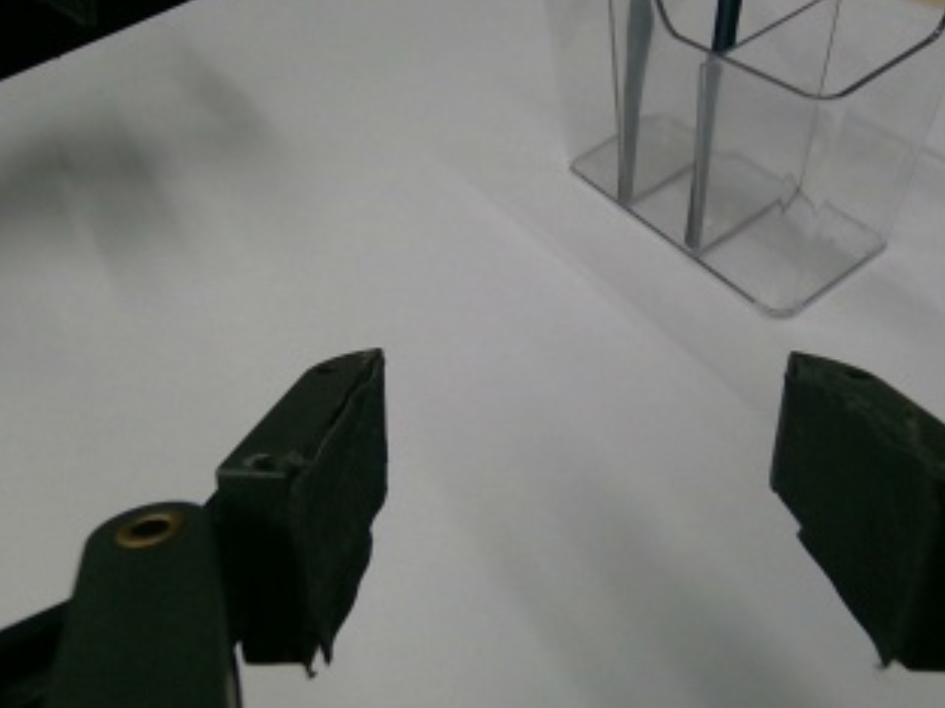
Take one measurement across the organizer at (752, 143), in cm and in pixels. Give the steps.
Actual span ≈ 13.2 cm
Opposite edges: (570, 149), (919, 149)
Apparent span = 919 − 570 = 349 px
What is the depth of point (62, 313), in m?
0.306
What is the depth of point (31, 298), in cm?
31.7
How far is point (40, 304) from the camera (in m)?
0.313
